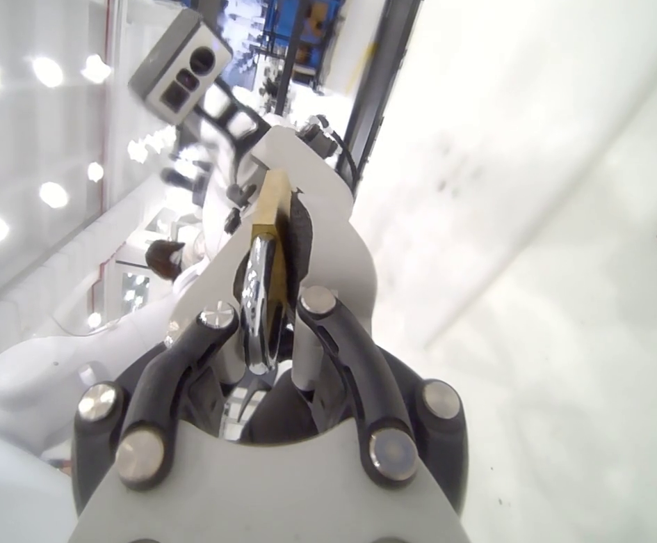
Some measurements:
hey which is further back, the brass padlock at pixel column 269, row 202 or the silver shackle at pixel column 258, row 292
I'd go with the brass padlock.
